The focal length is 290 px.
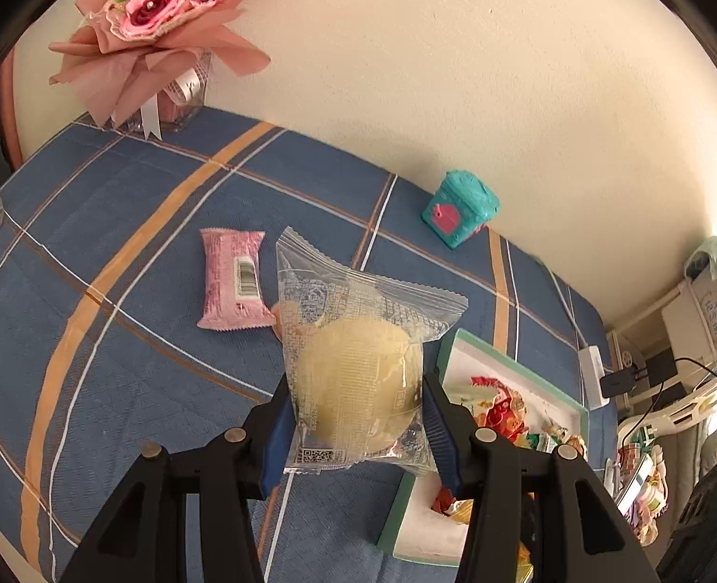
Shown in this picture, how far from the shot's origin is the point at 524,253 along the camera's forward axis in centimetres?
49.5

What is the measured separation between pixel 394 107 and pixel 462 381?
38.9 centimetres

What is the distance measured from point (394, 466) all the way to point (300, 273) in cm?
20.4

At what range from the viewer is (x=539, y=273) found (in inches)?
18.99

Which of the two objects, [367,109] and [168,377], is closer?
[168,377]

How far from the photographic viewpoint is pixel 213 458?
0.198 feet

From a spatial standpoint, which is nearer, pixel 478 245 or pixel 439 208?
pixel 439 208

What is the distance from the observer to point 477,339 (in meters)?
0.29

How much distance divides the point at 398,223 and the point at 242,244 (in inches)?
8.63

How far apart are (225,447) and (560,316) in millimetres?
559

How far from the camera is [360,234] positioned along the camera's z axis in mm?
345

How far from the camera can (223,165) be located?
1.084 feet

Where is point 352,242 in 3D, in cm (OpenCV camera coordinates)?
(-0.7, -5.6, 33.3)

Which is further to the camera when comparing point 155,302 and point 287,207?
point 287,207

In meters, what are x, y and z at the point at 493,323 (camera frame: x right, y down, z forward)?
(0.180, 0.040, 0.355)

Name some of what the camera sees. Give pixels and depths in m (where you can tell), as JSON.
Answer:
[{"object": "pink packet", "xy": [233, 280], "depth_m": 0.222}, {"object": "clear packet", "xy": [353, 360]}]

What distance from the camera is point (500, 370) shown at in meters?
0.31

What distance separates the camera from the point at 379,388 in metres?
0.10
